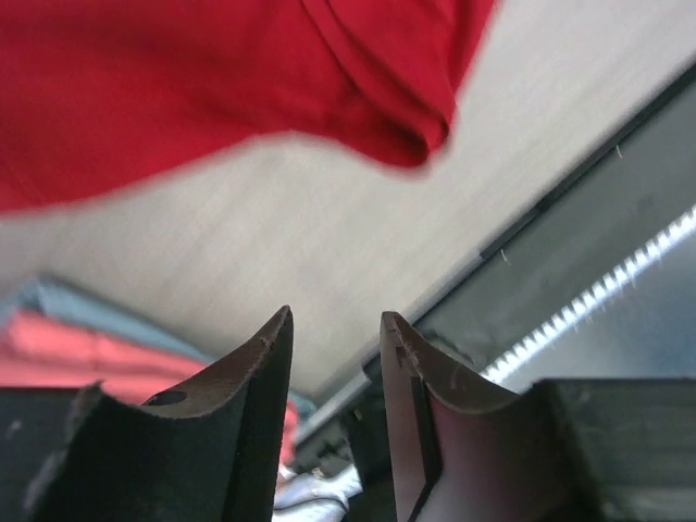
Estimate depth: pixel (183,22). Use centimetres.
19.6
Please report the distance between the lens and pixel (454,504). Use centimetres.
6.3
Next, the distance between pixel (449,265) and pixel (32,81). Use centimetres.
27.3
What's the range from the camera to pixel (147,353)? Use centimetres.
27.8
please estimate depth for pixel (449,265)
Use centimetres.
32.6
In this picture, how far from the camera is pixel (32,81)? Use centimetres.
19.8
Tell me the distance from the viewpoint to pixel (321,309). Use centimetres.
32.1
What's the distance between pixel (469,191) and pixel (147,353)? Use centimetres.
24.1
